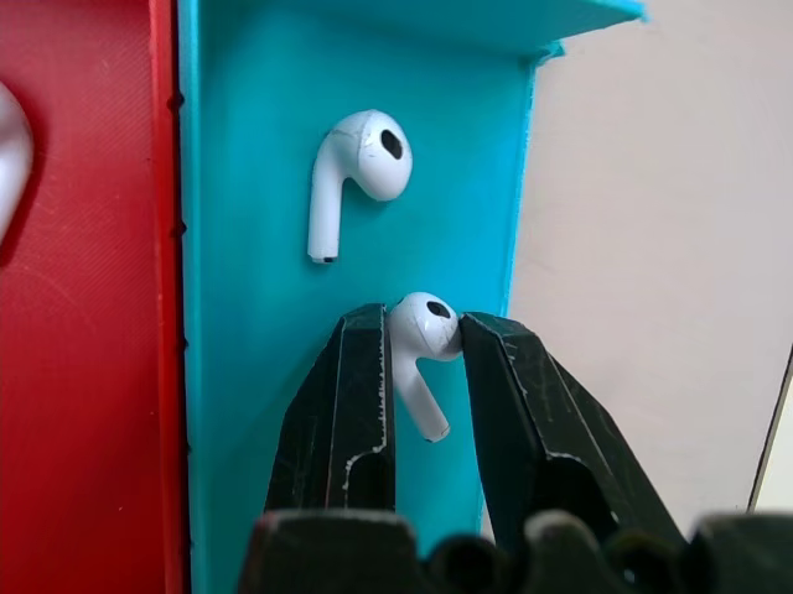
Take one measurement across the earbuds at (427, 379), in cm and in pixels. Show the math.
Physical size ≈ 3.4 cm
Opposite edges: (421, 293), (432, 442)
Size in the image = √((432 - 421)² + (442 - 293)²) = 149 px
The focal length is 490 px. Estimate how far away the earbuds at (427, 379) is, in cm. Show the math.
Distance = focal length · physical size / size in the image = 490 · 3.4 / 149 = 11.2 cm
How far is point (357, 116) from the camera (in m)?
0.09
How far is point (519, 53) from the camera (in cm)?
10.8
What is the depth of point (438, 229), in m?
0.11
